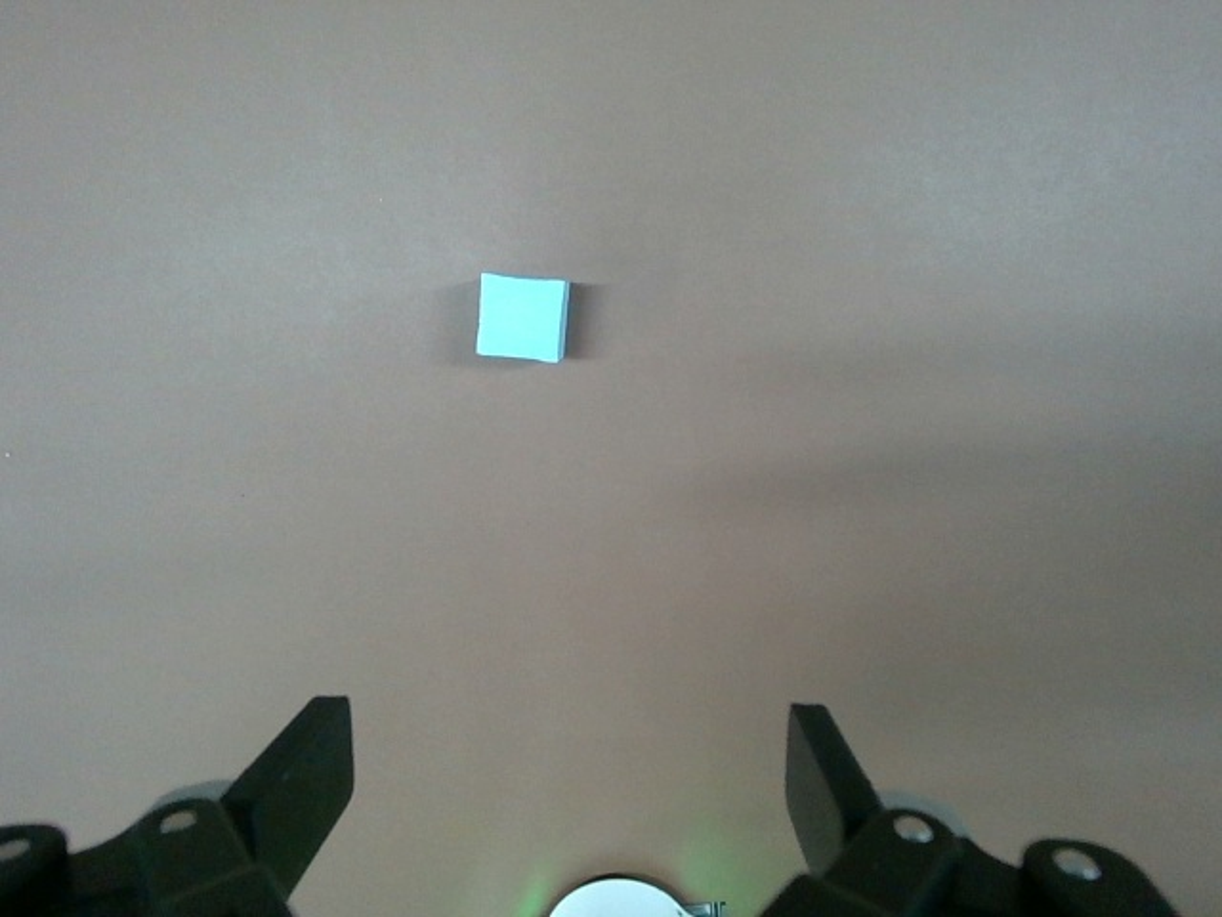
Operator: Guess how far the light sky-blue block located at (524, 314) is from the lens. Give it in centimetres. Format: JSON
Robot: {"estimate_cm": 53.2}
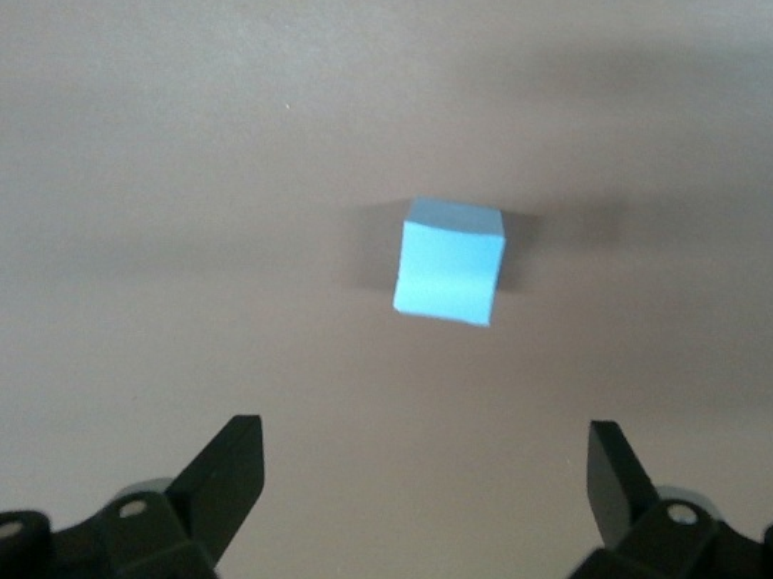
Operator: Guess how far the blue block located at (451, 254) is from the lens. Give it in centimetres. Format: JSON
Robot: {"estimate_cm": 33.1}
